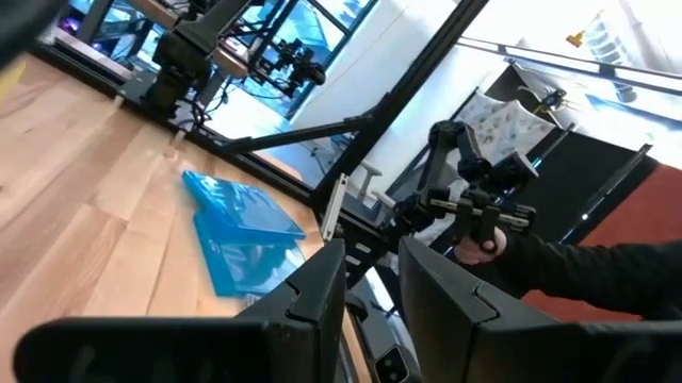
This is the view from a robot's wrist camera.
Question: What's the camera's distance to the spot at <354, 260>? Round it.
Answer: Roughly 87 centimeters.

Question: Quick one: the spot at <345, 348> nearer the lens than the spot at <436, 364>?
Answer: no

Question: Depth check: which is nearer the camera, the spot at <200, 233> or the spot at <412, 283>?
Answer: Should be the spot at <412, 283>.

